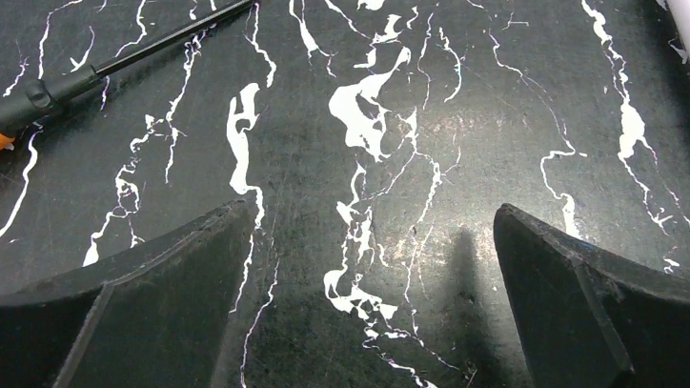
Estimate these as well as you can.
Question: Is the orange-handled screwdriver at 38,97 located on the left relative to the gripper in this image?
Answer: Yes.

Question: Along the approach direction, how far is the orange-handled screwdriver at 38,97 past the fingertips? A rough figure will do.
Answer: The orange-handled screwdriver at 38,97 is 5cm ahead.

